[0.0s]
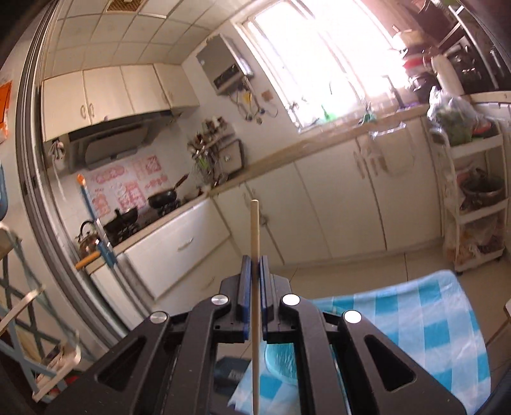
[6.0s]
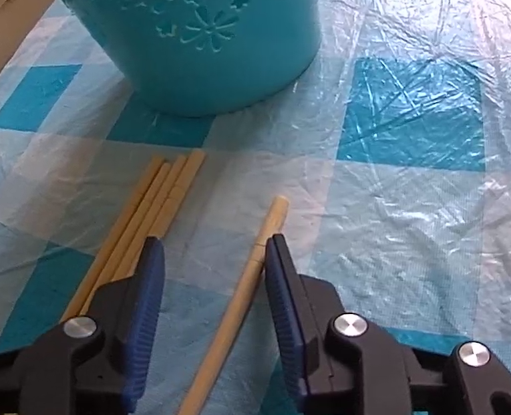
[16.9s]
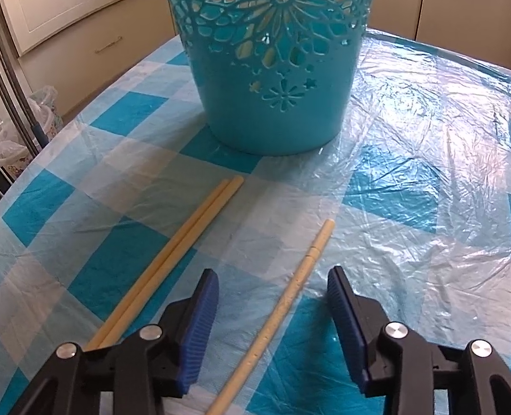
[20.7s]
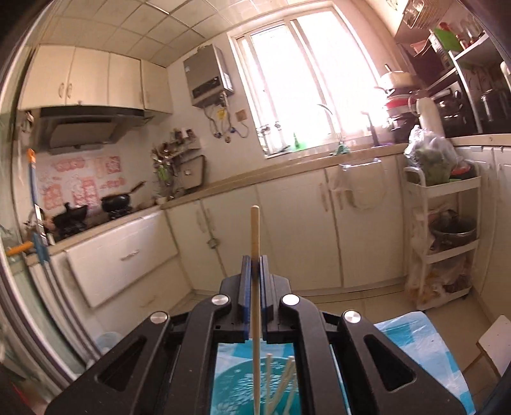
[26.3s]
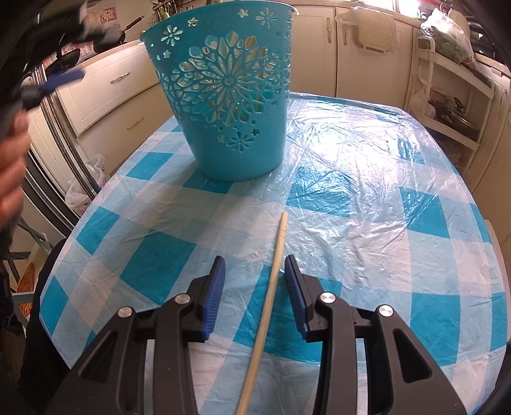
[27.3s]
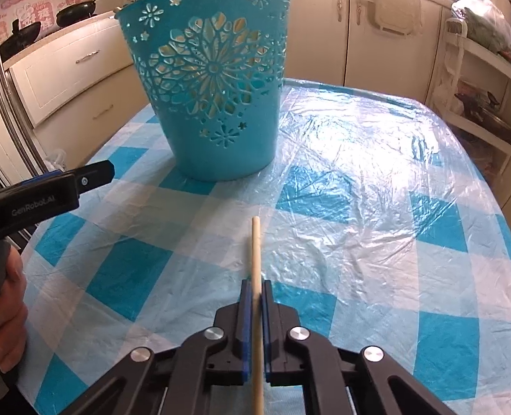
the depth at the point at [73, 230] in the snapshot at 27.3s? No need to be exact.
Estimated at 0.2 meters.
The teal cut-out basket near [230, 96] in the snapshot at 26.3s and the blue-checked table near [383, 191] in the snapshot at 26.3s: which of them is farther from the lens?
The blue-checked table lies farther out.
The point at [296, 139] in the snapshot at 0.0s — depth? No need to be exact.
1.5 meters, roughly.
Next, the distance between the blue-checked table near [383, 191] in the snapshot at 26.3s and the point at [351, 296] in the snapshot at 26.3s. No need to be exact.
0.1 meters
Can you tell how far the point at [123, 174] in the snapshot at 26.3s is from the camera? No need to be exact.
Roughly 0.2 meters.
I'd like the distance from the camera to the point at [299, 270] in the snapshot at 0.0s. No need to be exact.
Around 1.4 meters.
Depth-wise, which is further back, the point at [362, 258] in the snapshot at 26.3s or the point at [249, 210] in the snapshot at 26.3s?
The point at [249, 210] in the snapshot at 26.3s sits farther back.
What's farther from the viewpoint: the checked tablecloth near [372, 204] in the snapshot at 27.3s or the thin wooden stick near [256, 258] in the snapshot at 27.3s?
The checked tablecloth is the farther one.
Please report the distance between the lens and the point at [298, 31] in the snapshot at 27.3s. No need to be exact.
Roughly 0.8 meters from the viewpoint.
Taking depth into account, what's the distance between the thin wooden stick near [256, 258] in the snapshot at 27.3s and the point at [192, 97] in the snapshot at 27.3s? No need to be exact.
Roughly 0.1 meters.
